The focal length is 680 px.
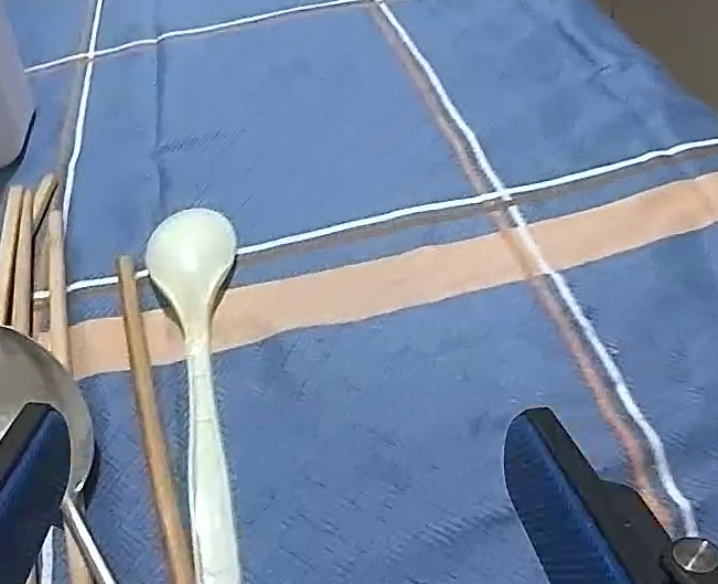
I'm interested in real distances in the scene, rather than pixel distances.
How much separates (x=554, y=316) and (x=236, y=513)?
0.124 metres

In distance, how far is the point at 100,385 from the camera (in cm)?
22.0

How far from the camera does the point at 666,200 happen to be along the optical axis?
26.5 cm

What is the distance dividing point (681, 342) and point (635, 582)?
165 millimetres

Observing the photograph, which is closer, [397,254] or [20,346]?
[20,346]

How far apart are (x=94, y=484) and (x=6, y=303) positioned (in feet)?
0.303

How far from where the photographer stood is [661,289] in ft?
0.769

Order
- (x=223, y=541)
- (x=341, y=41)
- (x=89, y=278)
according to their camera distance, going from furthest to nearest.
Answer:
(x=341, y=41)
(x=89, y=278)
(x=223, y=541)

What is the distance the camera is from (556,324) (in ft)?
0.748

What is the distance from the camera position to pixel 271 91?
1.100 feet

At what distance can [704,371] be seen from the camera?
20.9 centimetres

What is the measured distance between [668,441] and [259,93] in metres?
0.253

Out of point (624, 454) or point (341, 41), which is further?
point (341, 41)

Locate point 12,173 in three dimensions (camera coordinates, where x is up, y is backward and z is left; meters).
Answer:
(0.057, -0.304, 0.172)

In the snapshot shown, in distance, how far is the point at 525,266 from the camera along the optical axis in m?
0.247

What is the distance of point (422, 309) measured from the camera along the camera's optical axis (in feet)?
0.776

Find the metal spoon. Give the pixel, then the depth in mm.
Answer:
(6, 368), 196 mm

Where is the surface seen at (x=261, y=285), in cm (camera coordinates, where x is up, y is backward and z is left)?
(0.2, -24.8, 3.6)
